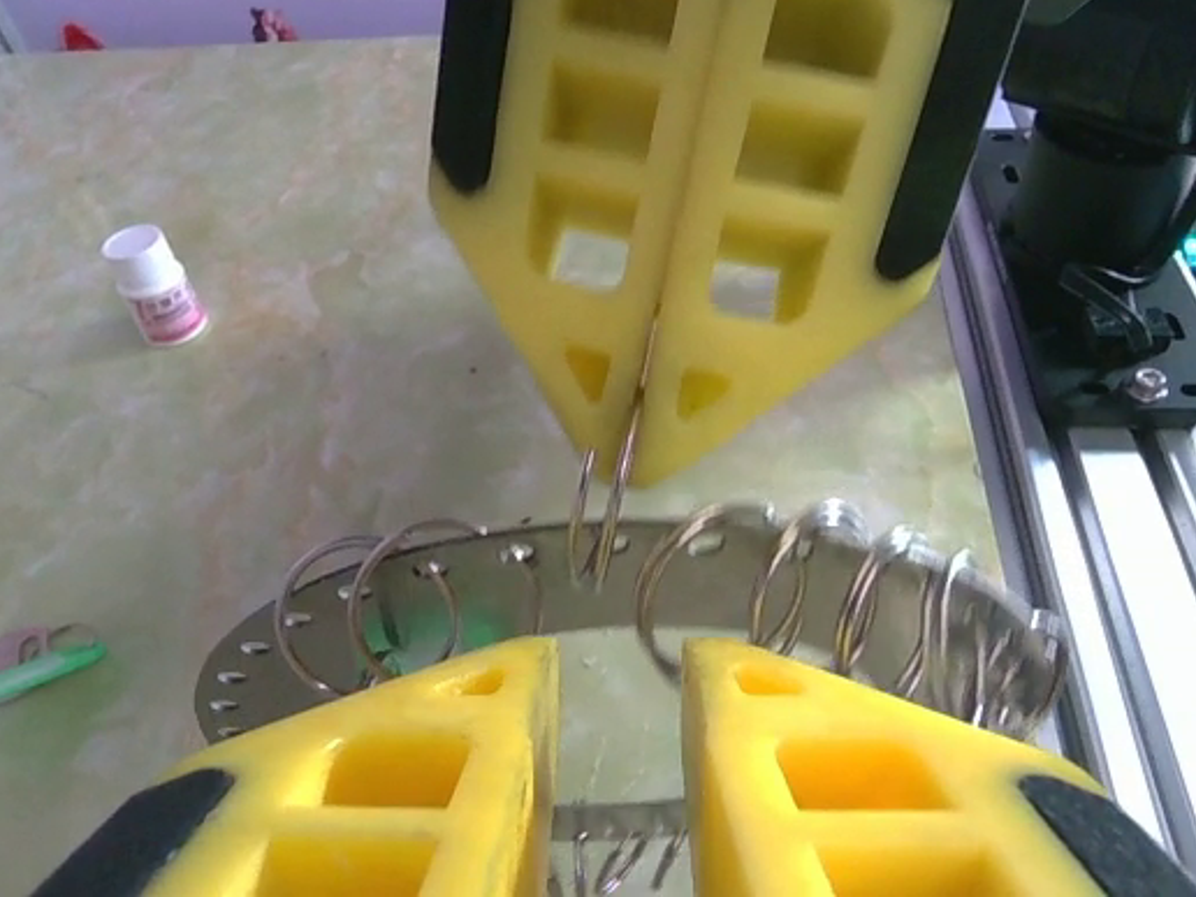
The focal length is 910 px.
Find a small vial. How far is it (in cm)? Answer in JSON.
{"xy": [151, 281], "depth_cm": 39.6}
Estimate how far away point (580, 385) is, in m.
0.096
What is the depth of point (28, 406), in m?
0.396
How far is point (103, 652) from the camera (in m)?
0.297
